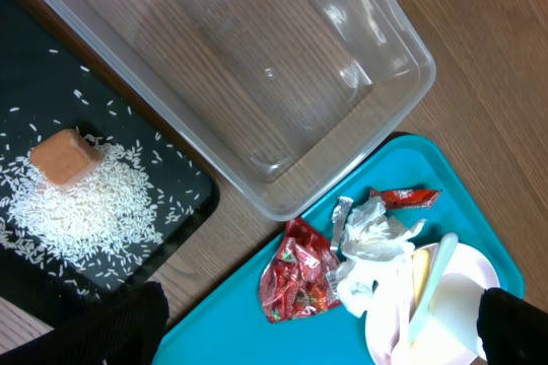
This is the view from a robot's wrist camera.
Lining up with the pink plate at column 442, row 350 — what's the left/right and up/down move for the gripper?
Options: right: 15.5cm; down: 30.9cm | left: 15.5cm; down: 30.9cm | left: 15.5cm; up: 30.9cm | right: 15.5cm; up: 30.9cm
Answer: right: 15.5cm; down: 30.9cm
Is it an upward or downward move in the gripper's image to point at the black tray at column 42, row 75?
Options: down | up
Answer: up
Suppose you drive the end effector forward by 40cm. Would you still come up short of the pink plate at column 442, row 350?
Options: No | Yes
Answer: No
Camera view: the black tray at column 42, row 75 left or right of the gripper?
Options: right | left
Answer: left
From the tips of the fingers, how far forward along the approach axis is the black tray at column 42, row 75?
Options: 47.0cm | 21.9cm
Answer: 21.9cm
